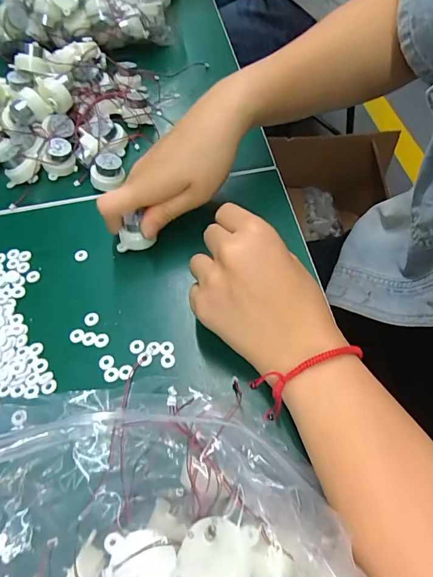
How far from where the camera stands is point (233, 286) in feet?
0.833

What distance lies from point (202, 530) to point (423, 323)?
21.8 centimetres

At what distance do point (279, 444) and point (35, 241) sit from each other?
273 millimetres

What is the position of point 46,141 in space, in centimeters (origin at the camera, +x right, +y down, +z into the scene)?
(-16.9, -14.7, 39.4)

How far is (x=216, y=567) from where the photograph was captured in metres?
0.176

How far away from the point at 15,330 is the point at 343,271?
0.985ft

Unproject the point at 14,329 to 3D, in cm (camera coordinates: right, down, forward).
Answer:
(-15.8, 3.1, 31.7)

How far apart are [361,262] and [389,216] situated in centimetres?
5.1

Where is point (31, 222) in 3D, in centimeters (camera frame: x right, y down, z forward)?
(-17.5, -6.3, 37.9)

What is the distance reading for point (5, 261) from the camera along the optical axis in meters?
0.354

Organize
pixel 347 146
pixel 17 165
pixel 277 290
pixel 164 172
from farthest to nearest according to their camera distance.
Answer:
1. pixel 347 146
2. pixel 17 165
3. pixel 164 172
4. pixel 277 290

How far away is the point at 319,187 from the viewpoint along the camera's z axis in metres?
1.099

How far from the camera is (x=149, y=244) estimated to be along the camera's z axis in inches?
13.41

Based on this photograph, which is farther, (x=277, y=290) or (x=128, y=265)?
(x=128, y=265)

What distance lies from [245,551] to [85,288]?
229 millimetres

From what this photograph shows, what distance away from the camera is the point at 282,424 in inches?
9.86

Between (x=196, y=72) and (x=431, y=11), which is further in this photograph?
(x=196, y=72)

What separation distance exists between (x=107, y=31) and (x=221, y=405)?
473mm

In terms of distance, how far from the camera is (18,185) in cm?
40.0

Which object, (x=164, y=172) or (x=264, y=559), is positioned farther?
(x=164, y=172)

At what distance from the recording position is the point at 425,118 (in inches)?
29.55

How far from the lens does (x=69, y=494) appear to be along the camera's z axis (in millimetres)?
244

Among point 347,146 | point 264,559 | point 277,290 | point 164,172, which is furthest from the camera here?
point 347,146
